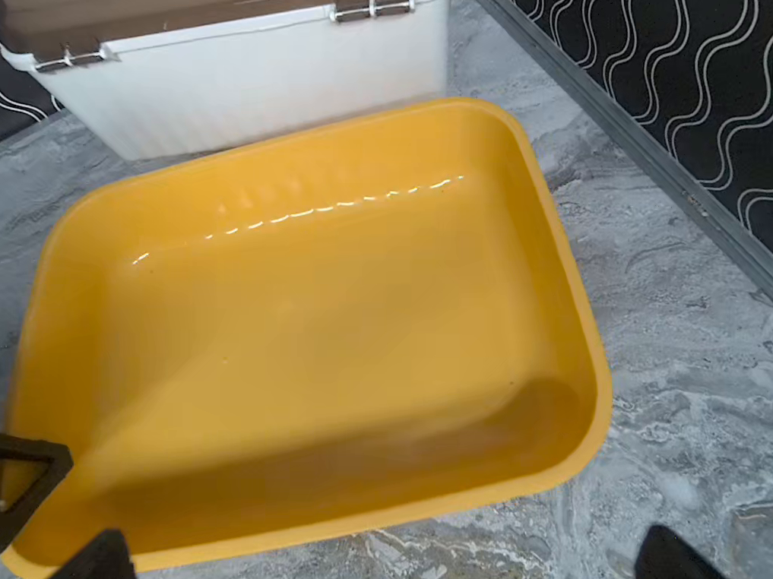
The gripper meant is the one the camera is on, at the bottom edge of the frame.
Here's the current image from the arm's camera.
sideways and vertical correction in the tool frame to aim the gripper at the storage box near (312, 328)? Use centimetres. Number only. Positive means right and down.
-6.5, 12.6
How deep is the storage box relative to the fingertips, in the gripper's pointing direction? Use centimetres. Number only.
27.3
